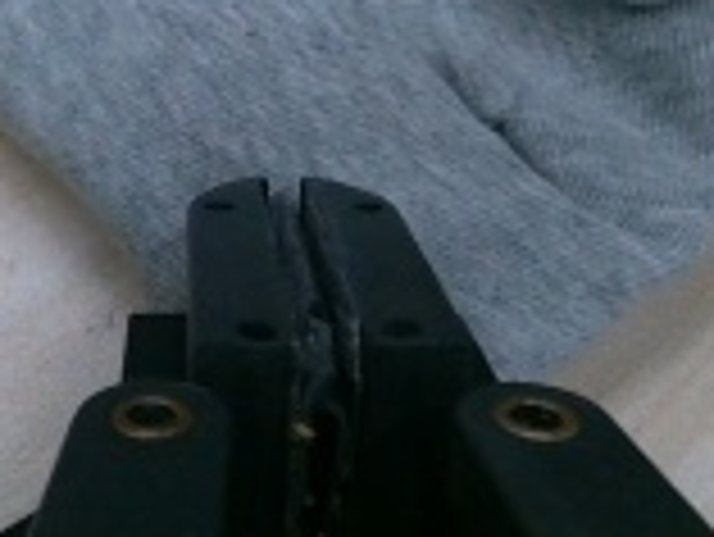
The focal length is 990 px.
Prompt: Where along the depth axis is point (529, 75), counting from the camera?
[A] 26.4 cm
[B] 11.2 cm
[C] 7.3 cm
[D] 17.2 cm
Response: [B]

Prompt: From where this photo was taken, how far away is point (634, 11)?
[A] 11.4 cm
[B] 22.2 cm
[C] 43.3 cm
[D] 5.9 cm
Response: [A]

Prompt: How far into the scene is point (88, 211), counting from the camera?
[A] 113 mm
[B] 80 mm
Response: [A]

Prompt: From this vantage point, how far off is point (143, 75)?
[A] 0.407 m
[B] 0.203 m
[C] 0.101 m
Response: [C]

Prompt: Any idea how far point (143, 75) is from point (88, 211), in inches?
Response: 0.8 in

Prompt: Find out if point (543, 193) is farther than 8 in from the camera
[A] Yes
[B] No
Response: [B]

